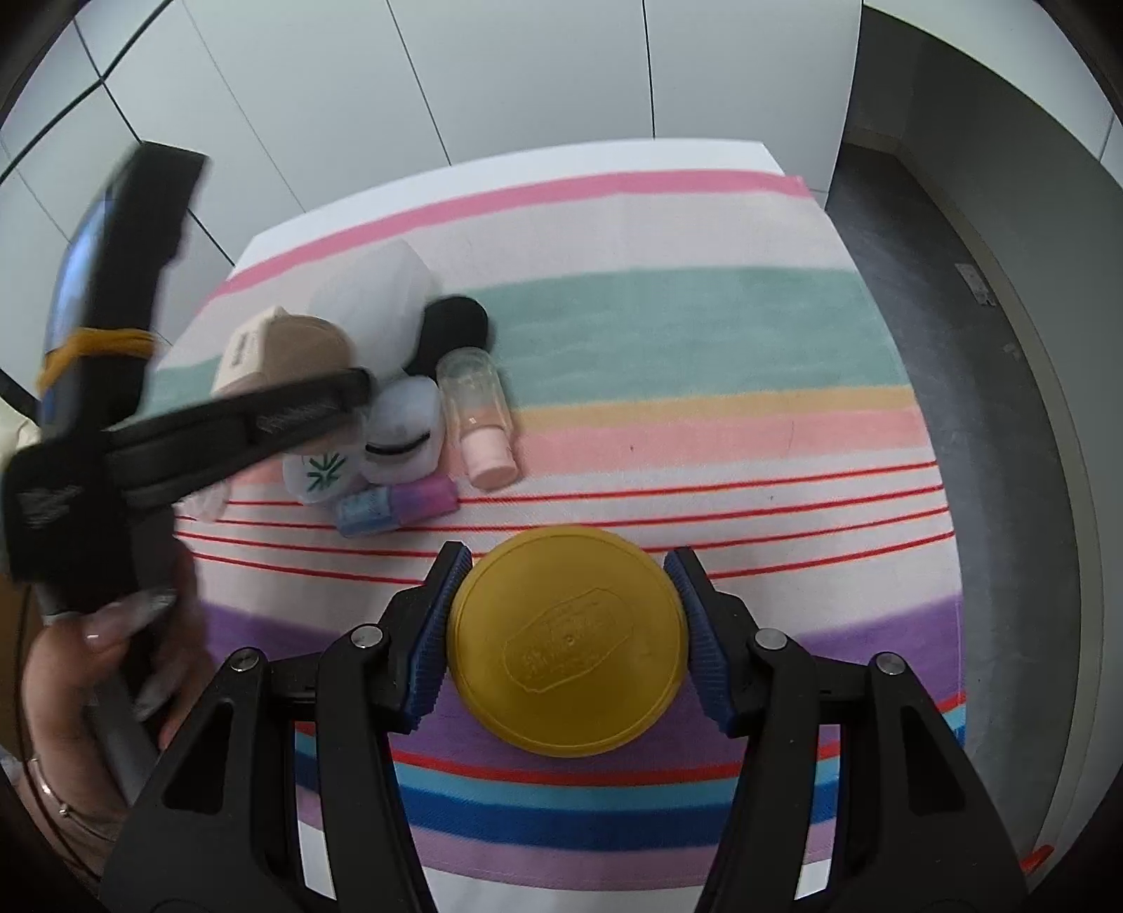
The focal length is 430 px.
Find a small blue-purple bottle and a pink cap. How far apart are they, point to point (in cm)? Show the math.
Small blue-purple bottle: pixel (397, 506), depth ~ 17.6 cm
Pink cap: pixel (488, 458), depth ~ 17.9 cm
Gap in the image plane ~ 4.5 cm
Depth gap = 17.9 - 17.6 = 0.3 cm
Distance = sqrt(gap in the image plane**2 + depth gap**2) = sqrt(4.5**2 + 0.3**2) = 4.5 cm
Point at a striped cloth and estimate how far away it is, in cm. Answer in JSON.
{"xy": [702, 352], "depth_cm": 20.1}
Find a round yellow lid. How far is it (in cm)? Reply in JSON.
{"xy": [566, 643], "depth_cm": 8.7}
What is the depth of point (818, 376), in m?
0.186
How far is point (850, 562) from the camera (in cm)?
15.0
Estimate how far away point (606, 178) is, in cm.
27.7
